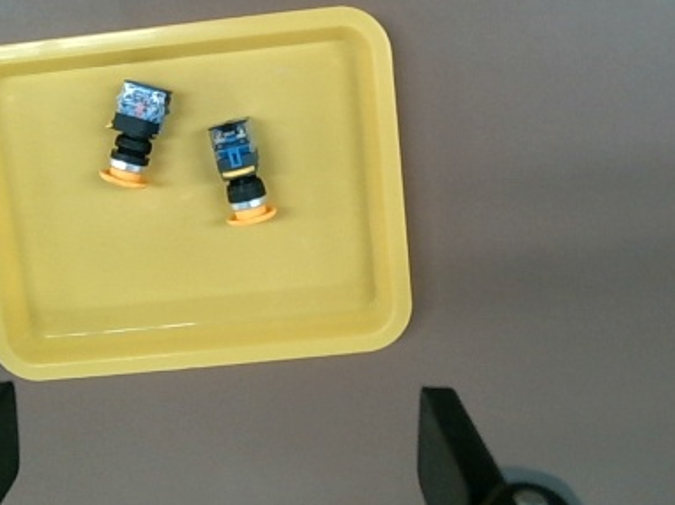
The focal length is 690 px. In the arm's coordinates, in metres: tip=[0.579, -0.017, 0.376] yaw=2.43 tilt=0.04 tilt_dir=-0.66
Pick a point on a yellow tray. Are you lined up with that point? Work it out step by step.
Yellow tray: pixel (108, 279)
Going straight down, the gripper lands at: (274, 173)
Offset right in the image: about -0.136 m
Offset up in the image: about -0.088 m
Image right, in the arm's axes = (cos(yaw), sin(yaw)) = (cos(2.43), sin(2.43)) = (-0.757, 0.653)
Image up, in the arm's axes = (-sin(yaw), cos(yaw)) = (-0.653, -0.757)
Move = offset right * image right + offset up * image up = -0.136 * (-0.757, 0.653) + (-0.088) * (-0.653, -0.757) = (0.160, -0.022) m
New position = tip + move = (0.579, -0.017) + (0.160, -0.022) = (0.739, -0.039) m
Length of the move = sqrt(0.160^2 + (-0.022)^2) = 0.162 m
Lined up (within 0.02 m)? 0.162 >= 0.02, so no
